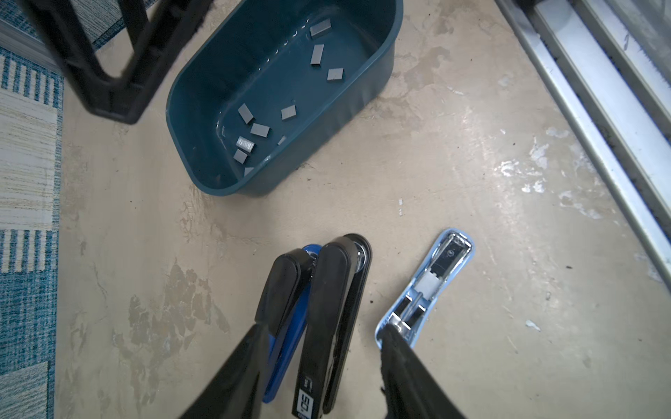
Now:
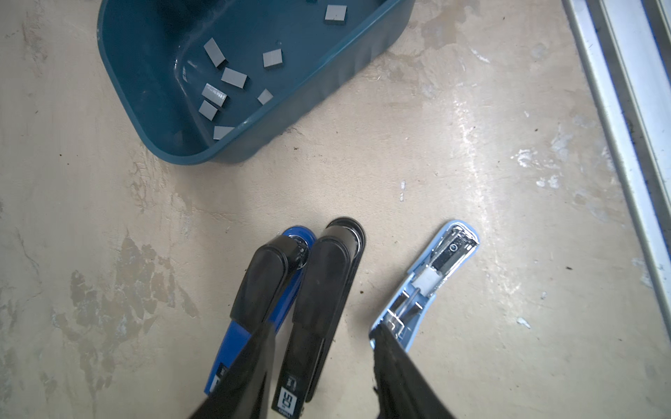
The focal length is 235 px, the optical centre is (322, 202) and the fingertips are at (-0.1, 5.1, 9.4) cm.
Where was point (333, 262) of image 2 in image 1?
[336, 265]
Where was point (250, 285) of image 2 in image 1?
[270, 295]
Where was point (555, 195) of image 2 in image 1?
[542, 199]
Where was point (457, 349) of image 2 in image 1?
[468, 356]
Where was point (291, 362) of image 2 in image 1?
[306, 363]
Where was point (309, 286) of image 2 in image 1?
[317, 287]
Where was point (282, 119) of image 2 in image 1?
[296, 156]
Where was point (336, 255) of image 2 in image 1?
[338, 259]
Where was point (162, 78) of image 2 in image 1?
[207, 136]
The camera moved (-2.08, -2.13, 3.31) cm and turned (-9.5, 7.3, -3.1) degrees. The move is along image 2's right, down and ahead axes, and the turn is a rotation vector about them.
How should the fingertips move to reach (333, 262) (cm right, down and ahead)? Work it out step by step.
Same point in image 1: (336, 265)
Lens distortion: small
Corrected for the turn = (336, 265) rotated by (9.5, -7.3, 3.1) degrees = (304, 225)
Disparity in y = 225 - 262 = -37 px
Pixels from centre = 225 - 202 = 23 px
Depth = (focal length × move down - pixels from centre × move ahead) / disparity = (235 × (-2.13) - 23 × 3.31) / (-37) = (-500.55 - 76.13) / (-37) = -576.68 / (-37) = 15.6 cm
Right of the camera ≈ 0.8 cm
Down from the camera ≈ 3.7 cm
Offset = (right, down, depth) - fingertips = (0.8, 3.7, 15.6) - (-0.1, 5.1, 9.4) = (0.9, -1.4, 6.2) cm
Between the fingers? no
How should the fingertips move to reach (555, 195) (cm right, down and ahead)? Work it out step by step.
Same point in image 1: (542, 199)
Lens distortion: small
Corrected for the turn = (542, 199) rotated by (9.5, -7.3, 3.1) degrees = (494, 172)
Disparity in x = 494 - 555 = -61 px
Pixels from centre = 494 - 322 = 172 px
Depth = (focal length × move right - pixels from centre × move ahead) / disparity = (235 × (-2.08) - 172 × 3.31) / (-61) = (-488.8 - 569.32) / (-61) = -1058.12 / (-61) = 17.3 cm
Right of the camera = (x - centre x) × depth / focal length = (555 - 322) × 17.3 / 235 = 17.2 cm
Down from the camera = (y - centre y) × depth / focal length = (195 - 202) × 17.3 / 235 = -0.5 cm
Offset = (right, down, depth) - fingertips = (17.2, -0.5, 17.3) - (-0.1, 5.1, 9.4) = (17.3, -5.6, 7.9) cm
Between the fingers? no
